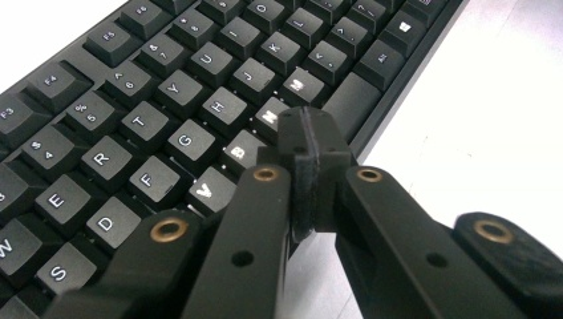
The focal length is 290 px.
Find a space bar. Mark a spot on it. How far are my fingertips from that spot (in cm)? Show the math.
Where the fingertips would meet: pixel (294, 147), depth ~ 10.8 cm
Space bar: pixel (352, 100), depth ~ 12.1 cm
Ahead = object depth - fingertip depth = 12.1 - 10.8 = 1.3 cm
Right of the fingertips ~ 2.5 cm
Down from the fingertips ~ -2.0 cm
Distance = sqrt(ahead**2 + right**2 + down**2) = sqrt(1.3**2 + 2.5**2 + (-2.0)**2) = 3.5 cm
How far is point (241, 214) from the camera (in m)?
0.06
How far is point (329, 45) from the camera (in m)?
0.13
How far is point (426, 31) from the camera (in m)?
0.14
